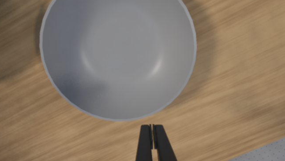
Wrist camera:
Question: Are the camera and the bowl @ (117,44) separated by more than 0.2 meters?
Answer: Yes

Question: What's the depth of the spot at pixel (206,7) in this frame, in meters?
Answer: That's 0.250 meters.

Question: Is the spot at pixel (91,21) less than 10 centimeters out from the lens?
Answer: No

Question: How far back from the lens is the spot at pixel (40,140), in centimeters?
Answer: Depth: 30.6 centimeters.

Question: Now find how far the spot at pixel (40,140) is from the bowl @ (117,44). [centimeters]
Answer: I'd say 19.7 centimeters.

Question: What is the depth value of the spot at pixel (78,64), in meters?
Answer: About 0.255 meters from the camera.

